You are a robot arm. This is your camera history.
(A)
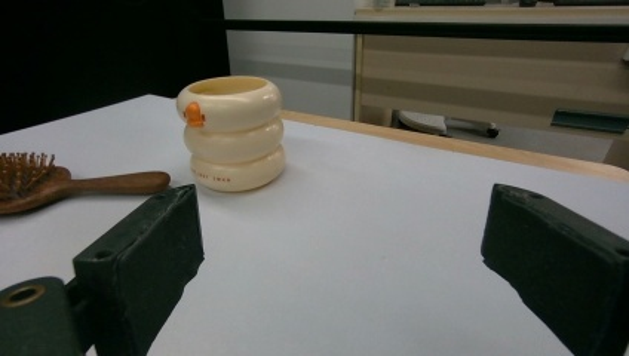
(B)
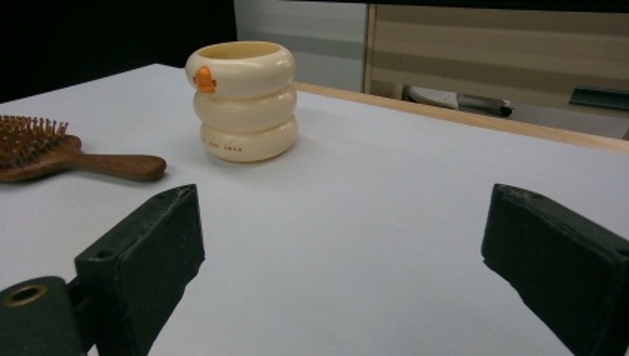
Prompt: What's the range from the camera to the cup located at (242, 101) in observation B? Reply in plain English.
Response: Looks like 28.5 cm.

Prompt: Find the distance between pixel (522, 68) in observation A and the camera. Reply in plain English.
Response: About 117.3 cm from the camera.

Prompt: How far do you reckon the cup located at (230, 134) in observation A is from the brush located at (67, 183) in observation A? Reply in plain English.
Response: Best guess: 17.7 cm.

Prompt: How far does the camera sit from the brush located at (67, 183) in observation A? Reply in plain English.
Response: The camera is 32.0 cm from the brush located at (67, 183) in observation A.

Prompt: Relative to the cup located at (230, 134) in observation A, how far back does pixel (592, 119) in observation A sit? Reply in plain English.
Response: Approximately 84.1 cm.

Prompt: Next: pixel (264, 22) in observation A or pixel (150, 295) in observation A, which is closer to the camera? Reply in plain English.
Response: Pretty sure it's pixel (150, 295) in observation A.

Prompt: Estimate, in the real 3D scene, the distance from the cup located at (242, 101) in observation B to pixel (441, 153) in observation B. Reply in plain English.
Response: Best guess: 20.4 cm.

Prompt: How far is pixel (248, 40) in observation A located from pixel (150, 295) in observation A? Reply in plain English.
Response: I get 177.7 cm.

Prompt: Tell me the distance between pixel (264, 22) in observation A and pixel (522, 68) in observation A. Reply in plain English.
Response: That's roughly 98.4 cm.

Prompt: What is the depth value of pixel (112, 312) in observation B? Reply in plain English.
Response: Roughly 6.0 cm.

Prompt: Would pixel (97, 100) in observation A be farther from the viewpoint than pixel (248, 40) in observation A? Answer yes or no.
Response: No

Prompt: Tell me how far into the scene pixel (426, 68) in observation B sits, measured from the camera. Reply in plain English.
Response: That's 138.0 cm.

